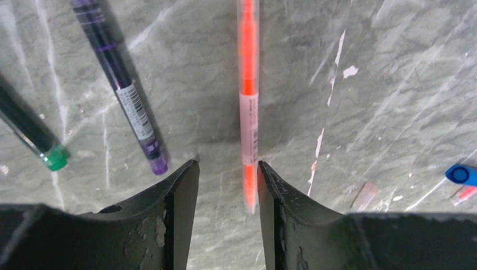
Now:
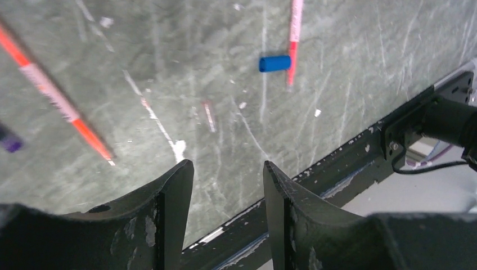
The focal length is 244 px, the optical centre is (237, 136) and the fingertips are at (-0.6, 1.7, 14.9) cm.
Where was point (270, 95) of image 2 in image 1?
[430, 197]
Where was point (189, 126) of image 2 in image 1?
[334, 200]
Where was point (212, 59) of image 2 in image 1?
[413, 148]
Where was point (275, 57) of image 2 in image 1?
[471, 167]
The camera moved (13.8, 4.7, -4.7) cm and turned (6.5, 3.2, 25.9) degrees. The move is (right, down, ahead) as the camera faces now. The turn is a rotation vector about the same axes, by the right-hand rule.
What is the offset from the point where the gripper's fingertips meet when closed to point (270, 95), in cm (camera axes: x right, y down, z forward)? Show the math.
Same point in image 1: (430, 197)
Lens distortion: small
Corrected for the turn = (430, 197) rotated by (-6.5, -3.2, -25.9) degrees = (424, 137)
Shift in x = 424 − 270 = 154 px
Pixels from centre = 424 − 237 = 187 px
Depth = (focal length × move right − pixels from centre × move ahead) ÷ shift = (244 × 13.8 − 187 × (-4.7)) ÷ 154 = (3367.2 − (-878.9)) ÷ 154 = 4246.1 ÷ 154 = 27.6 cm
Right of the camera = (x − centre x) × depth ÷ focal length = (270 − 237) × 27.6 ÷ 244 = 3.7 cm
Down from the camera = (y − centre y) × depth ÷ focal length = (95 − 136) × 27.6 ÷ 244 = -4.6 cm
From the fingertips = (right, down, depth) − fingertips = (3.7, -4.6, 27.6) − (-0.6, 1.7, 14.9) = (4.3, -6.3, 12.7) cm
If I closed now, would that point be between the fingertips? no
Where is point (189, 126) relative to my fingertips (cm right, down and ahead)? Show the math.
Same point in image 1: (334, 200)
Lens distortion: small
Corrected for the turn = (334, 200) rotated by (-6.5, -3.2, -25.9) degrees = (345, 181)
Shift in x = 345 − 189 = 156 px
Pixels from centre = 345 − 237 = 108 px
Depth = (focal length × move right − pixels from centre × move ahead) ÷ shift = (244 × 13.8 − 108 × (-4.7)) ÷ 156 = (3367.2 − (-507.6)) ÷ 156 = 3874.8 ÷ 156 = 24.8 cm
Right of the camera = (x − centre x) × depth ÷ focal length = (189 − 237) × 24.8 ÷ 244 = -4.9 cm
Down from the camera = (y − centre y) × depth ÷ focal length = (126 − 136) × 24.8 ÷ 244 = -1.0 cm
From the fingertips = (right, down, depth) − fingertips = (-4.9, -1.0, 24.8) − (-0.6, 1.7, 14.9) = (-4.3, -2.7, 9.9) cm
If I closed now, would that point be between the fingertips? no
